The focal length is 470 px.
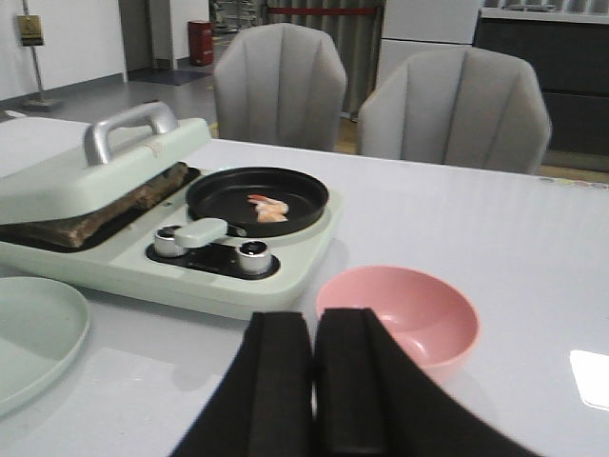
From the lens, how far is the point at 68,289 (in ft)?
1.471

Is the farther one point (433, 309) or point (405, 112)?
point (405, 112)

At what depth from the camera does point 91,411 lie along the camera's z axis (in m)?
0.354

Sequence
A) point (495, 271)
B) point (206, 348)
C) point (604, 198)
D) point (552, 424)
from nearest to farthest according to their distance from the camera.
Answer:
point (552, 424) → point (206, 348) → point (495, 271) → point (604, 198)

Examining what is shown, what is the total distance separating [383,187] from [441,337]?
0.396 metres

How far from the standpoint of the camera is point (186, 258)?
439 millimetres

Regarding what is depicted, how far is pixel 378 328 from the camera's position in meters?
0.101

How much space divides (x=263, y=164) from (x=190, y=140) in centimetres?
29.2

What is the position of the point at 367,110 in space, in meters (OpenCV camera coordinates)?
(0.175, -0.284, 1.250)

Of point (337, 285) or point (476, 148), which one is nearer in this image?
point (337, 285)

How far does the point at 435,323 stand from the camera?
429 millimetres

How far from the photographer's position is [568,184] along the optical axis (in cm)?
81.5

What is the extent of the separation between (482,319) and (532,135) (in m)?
0.809

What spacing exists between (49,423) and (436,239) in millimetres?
470

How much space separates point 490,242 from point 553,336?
0.610 ft

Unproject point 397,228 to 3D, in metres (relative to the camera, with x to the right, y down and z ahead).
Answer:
(0.131, 0.015, 0.646)

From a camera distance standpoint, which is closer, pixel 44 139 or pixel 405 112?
pixel 44 139

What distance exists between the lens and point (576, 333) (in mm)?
457

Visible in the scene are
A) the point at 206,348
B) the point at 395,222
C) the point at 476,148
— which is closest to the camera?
the point at 206,348

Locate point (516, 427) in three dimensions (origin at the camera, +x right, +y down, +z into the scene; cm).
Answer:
(16.2, 15.9, 35.7)

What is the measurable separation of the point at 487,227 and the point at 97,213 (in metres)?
0.501

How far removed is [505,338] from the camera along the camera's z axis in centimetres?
44.8

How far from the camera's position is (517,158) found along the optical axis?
1164 mm
